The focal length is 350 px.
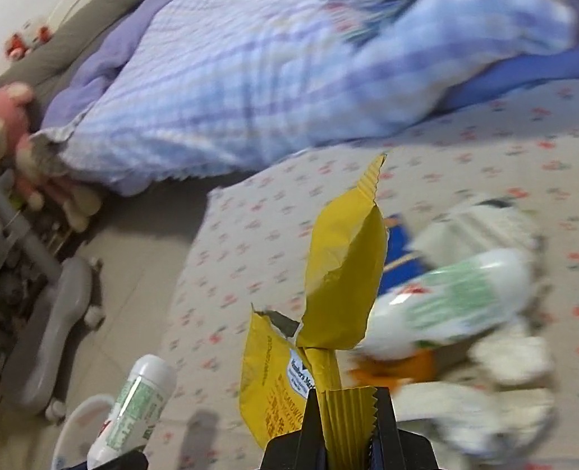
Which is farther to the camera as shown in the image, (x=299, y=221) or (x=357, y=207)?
(x=299, y=221)

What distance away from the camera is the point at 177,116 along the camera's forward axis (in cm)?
66.5

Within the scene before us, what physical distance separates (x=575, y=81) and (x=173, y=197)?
132.0cm

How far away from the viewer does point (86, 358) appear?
44.83 inches

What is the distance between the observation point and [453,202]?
0.977 ft

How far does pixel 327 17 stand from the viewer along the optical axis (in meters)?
0.410

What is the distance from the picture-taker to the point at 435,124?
35.8cm

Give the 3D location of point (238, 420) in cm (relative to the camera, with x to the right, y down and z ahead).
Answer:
(-4.6, 15.0, 30.0)

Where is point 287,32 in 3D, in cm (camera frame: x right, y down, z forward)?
(-1.1, -26.0, 46.3)

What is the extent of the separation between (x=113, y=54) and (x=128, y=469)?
145.1 cm

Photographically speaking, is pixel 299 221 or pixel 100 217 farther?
pixel 100 217

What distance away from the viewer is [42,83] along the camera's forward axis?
4.296 ft

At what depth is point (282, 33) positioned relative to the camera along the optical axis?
0.470 metres

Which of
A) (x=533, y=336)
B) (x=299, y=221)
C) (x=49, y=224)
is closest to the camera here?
(x=533, y=336)

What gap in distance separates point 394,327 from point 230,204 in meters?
0.309

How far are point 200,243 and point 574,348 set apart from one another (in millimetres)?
403

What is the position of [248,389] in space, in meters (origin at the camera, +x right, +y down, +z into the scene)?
(-0.021, 0.072, 0.175)

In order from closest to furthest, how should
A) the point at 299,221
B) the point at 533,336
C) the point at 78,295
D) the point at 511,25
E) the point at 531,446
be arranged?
1. the point at 531,446
2. the point at 533,336
3. the point at 511,25
4. the point at 299,221
5. the point at 78,295

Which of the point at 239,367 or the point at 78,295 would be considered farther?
the point at 78,295

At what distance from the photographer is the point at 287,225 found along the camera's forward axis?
40.2 cm

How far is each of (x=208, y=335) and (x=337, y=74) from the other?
282 millimetres

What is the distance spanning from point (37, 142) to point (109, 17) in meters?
0.548

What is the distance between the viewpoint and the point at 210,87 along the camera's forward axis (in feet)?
1.889
